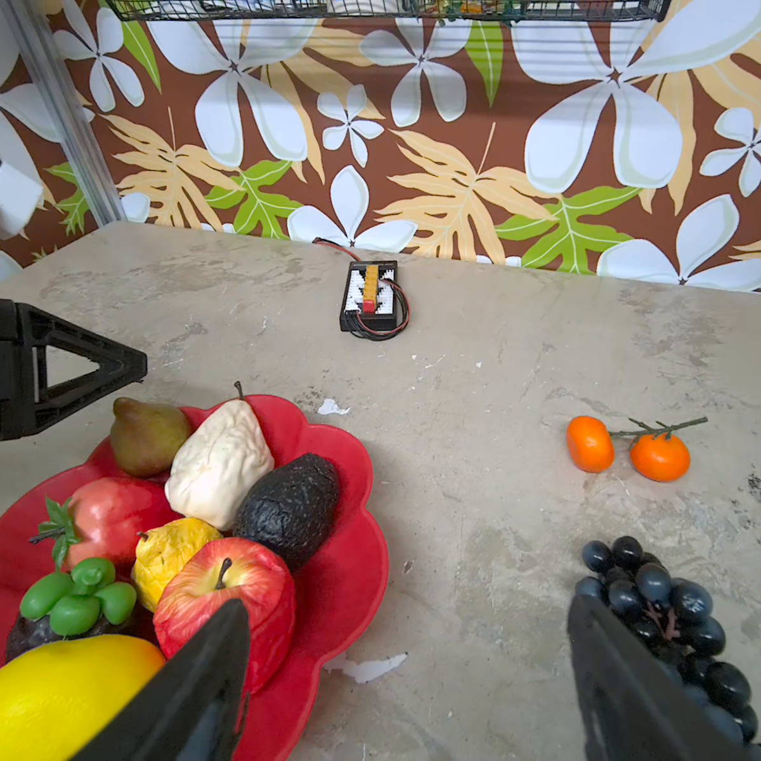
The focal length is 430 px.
(1) Which should a helper touch first if told to work through the objects from left to right in this photo, the small pear-shaped plastic fruit near (150, 429) or the dark pebbled avocado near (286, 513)? Answer in JSON.
Solution: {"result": "the small pear-shaped plastic fruit"}
(2) To lose sight of the small pear-shaped plastic fruit near (150, 429) as quickly as possible by panning, which way should the camera go, right or left? Answer in JSON.
Solution: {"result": "right"}
